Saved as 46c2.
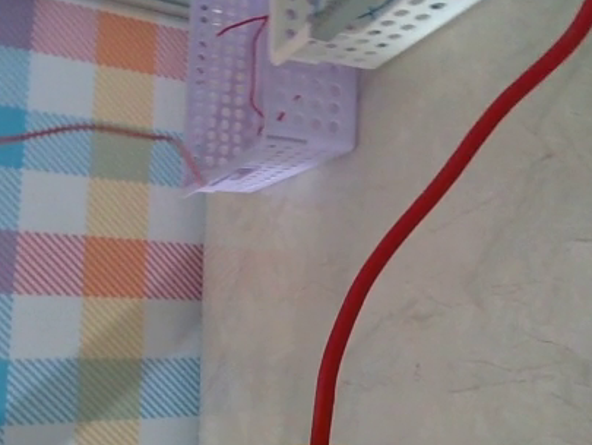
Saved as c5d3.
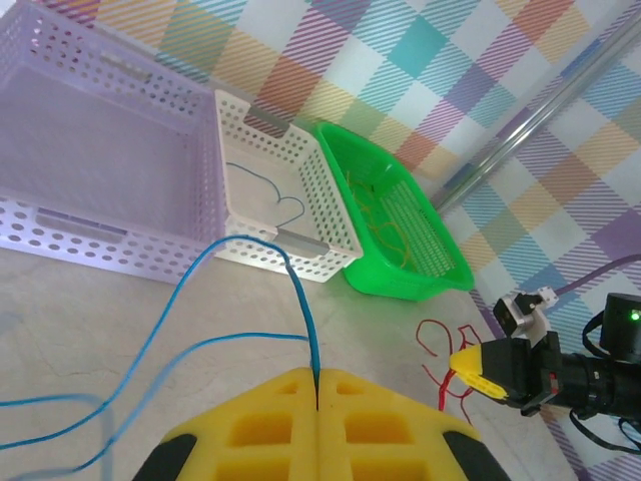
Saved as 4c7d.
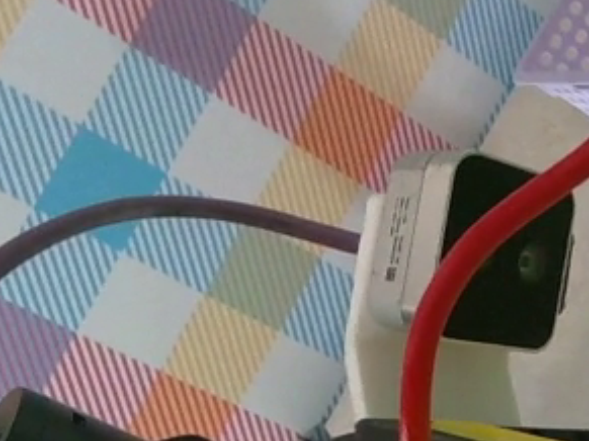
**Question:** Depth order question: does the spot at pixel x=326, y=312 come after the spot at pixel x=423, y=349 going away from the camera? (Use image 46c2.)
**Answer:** yes

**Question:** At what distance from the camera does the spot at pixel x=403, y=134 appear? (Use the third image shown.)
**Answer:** 83 cm

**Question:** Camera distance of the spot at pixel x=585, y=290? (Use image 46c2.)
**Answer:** 26 cm

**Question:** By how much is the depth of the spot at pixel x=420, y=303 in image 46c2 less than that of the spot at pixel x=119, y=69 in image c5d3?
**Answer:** 18 cm

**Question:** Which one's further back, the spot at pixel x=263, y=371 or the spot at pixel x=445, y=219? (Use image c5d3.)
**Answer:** the spot at pixel x=445, y=219

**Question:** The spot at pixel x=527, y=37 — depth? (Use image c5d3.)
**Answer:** 76 cm

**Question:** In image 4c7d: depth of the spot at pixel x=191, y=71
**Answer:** 79 cm

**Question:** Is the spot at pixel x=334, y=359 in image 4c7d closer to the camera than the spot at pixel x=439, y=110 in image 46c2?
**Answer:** no

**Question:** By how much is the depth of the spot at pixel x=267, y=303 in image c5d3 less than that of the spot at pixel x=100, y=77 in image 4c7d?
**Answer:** 27 cm

